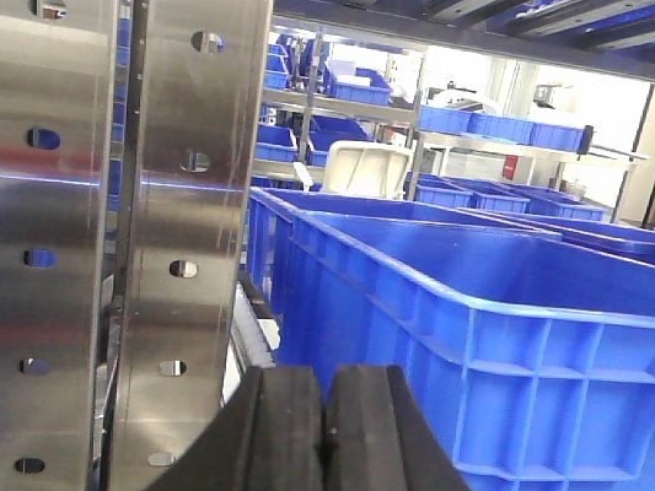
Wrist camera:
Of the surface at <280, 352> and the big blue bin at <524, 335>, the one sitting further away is the surface at <280, 352>.
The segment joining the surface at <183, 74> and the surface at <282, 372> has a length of 16.5 cm.
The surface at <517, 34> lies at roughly 112.0 cm from the camera.
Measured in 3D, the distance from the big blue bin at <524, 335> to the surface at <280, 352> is 36.4 cm.
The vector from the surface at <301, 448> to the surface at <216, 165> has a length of 17.7 cm.
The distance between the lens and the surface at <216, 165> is 24.9 cm.
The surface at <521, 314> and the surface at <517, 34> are 98.2 cm apart.
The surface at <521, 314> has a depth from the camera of 27.0 cm.
